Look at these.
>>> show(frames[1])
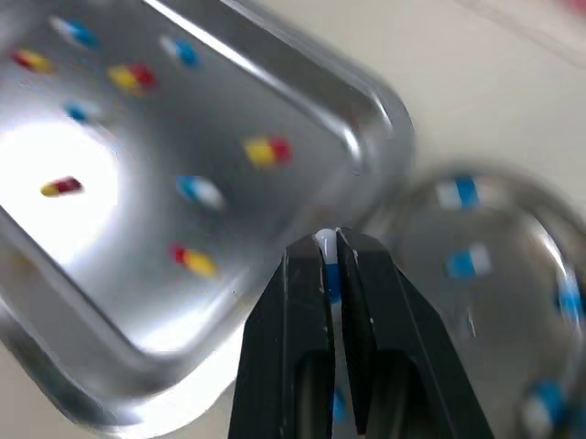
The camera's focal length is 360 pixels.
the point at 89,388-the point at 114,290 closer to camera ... the point at 89,388
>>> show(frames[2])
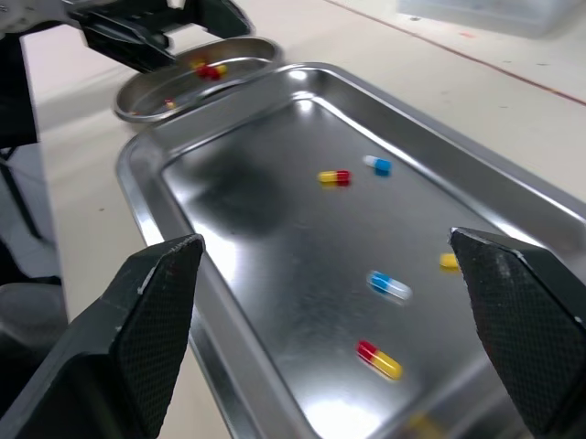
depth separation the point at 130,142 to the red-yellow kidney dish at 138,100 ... 8.6 centimetres
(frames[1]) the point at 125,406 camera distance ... 13.8 centimetres
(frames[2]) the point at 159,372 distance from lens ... 7.1 centimetres
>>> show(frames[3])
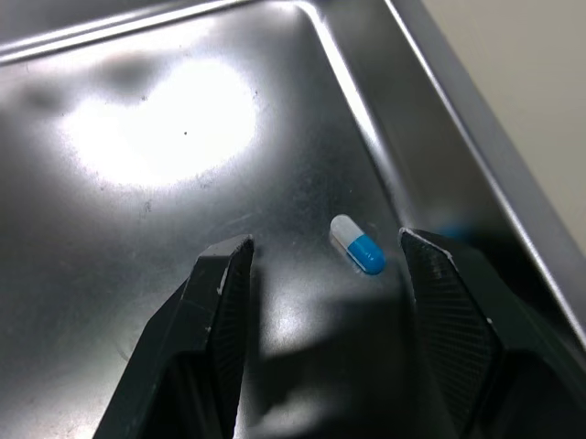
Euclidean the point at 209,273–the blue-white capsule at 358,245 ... 4.5 centimetres
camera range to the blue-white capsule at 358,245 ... 10.4 centimetres
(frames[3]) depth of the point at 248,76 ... 13.7 centimetres
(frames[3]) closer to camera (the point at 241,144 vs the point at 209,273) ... the point at 209,273
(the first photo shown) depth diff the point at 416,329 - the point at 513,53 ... -16.1 centimetres
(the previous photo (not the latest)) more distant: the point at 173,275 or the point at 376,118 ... the point at 376,118
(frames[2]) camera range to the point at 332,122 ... 31.0 centimetres
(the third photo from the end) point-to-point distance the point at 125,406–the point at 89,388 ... 1.8 centimetres
